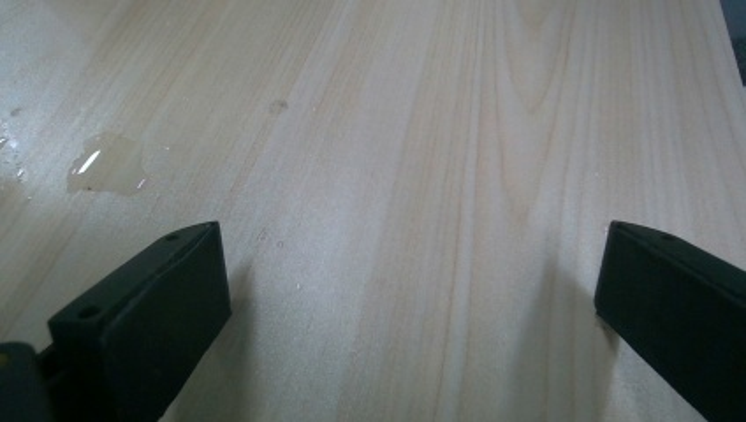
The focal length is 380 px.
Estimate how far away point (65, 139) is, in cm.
11.8
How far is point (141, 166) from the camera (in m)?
0.114
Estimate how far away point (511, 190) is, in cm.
11.1
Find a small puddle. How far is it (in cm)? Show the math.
Pixel: (109, 164)
Opposite edges: (74, 160), (142, 165)
Size in pixels = √((142 − 74)² + (165 − 160)²) = 68 px
Physical size ≈ 2.1 cm
Depth = focal length × physical size ÷ size in pixels = 380 × 2.1 ÷ 68 = 11.7 cm
